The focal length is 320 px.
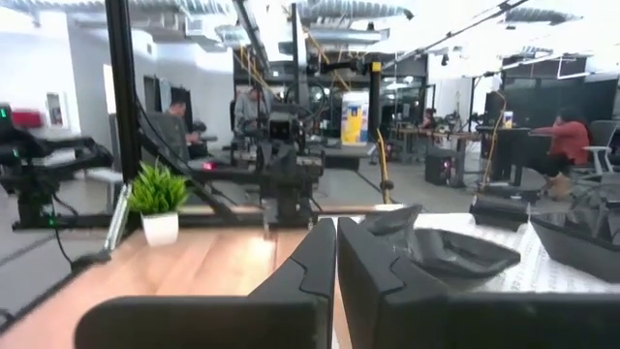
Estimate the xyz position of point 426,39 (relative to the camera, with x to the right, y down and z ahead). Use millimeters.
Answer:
(2045, -2335, 5348)

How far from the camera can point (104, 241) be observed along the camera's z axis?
65.2 centimetres

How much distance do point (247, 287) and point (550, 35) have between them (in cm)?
629.8

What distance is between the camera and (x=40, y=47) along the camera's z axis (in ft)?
14.59

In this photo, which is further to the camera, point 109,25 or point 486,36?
point 486,36

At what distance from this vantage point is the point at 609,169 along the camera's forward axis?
388.3 centimetres

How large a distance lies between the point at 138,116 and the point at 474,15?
17.528 feet

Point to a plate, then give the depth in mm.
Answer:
(455, 249), 250 mm

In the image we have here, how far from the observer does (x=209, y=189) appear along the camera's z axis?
2.413 ft

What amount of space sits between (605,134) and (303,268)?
5.36 metres

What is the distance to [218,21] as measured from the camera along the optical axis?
5288mm

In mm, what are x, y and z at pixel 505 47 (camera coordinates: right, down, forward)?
(3241, -2108, 5099)

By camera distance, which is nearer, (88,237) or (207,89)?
(88,237)

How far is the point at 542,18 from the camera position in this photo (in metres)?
4.79

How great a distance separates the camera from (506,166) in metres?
4.35

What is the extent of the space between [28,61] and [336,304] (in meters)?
5.92

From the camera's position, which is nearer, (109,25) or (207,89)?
(109,25)

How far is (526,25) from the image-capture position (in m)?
4.97
